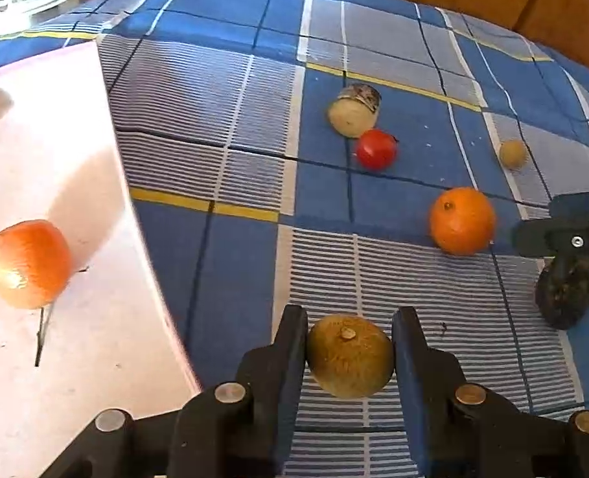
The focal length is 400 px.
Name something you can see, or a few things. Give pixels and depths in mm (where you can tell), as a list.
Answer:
- pink-rimmed tray (118,176)
- tablecloth (247,124): 250 mm
- brown fruit (349,355): 106 mm

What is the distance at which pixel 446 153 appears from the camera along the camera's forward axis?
0.900 feet

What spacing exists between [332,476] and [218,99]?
0.235m

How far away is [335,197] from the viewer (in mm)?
230

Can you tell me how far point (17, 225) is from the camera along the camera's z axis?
141mm

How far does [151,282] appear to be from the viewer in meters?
0.148

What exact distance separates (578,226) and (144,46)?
0.317 m

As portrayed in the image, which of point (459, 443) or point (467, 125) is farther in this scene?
point (467, 125)

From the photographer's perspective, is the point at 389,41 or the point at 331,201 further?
the point at 389,41

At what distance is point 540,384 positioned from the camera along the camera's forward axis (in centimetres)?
17.8

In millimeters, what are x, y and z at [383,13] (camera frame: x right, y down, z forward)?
(95, -253, 387)

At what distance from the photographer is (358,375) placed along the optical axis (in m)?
0.105

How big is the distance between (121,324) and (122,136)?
0.120 meters

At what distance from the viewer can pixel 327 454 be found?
149mm

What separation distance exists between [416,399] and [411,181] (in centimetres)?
19.5

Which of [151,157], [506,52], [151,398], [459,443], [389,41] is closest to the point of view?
[459,443]

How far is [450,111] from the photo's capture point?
0.306 meters

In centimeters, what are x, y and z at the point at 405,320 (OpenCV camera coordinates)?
(3.0, 2.3, 10.5)
